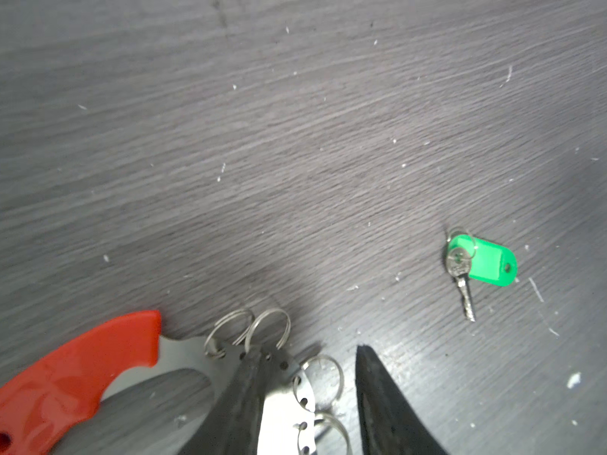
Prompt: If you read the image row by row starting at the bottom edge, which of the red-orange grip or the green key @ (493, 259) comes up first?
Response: the red-orange grip

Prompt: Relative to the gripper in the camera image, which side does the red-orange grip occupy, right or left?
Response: left

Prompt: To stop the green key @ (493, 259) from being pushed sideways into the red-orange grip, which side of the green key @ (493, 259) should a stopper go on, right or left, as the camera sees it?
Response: left

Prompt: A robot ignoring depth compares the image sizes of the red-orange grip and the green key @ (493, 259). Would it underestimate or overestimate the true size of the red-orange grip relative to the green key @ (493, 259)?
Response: overestimate

